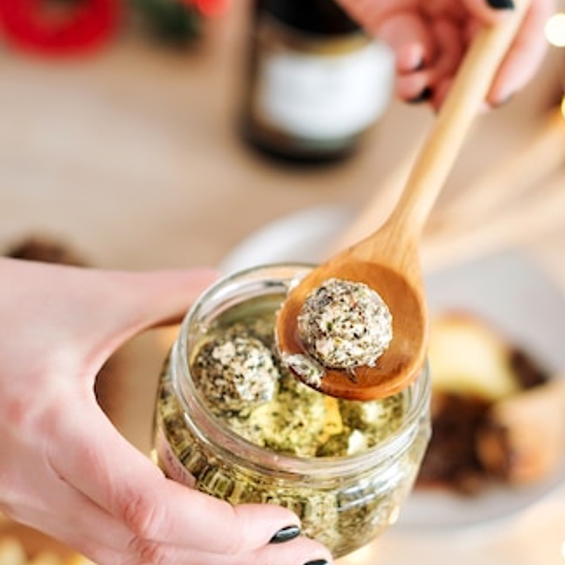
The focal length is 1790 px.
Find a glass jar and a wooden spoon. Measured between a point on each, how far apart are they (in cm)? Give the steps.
Glass jar: at (286, 426), depth ≈ 62.4 cm
Wooden spoon: at (422, 183), depth ≈ 67.0 cm
Gap across the image ≈ 10.1 cm
Depth gap = 67.0 - 62.4 = 4.6 cm
Straight-line distance = sqrt(gap across the image^2 + depth gap^2) = sqrt(10.1^2 + 4.6^2) = 11.1 cm
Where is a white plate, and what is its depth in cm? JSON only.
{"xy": [508, 313], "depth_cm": 94.9}
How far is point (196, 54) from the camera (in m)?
1.078
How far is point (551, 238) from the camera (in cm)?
100.5
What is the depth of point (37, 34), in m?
1.047
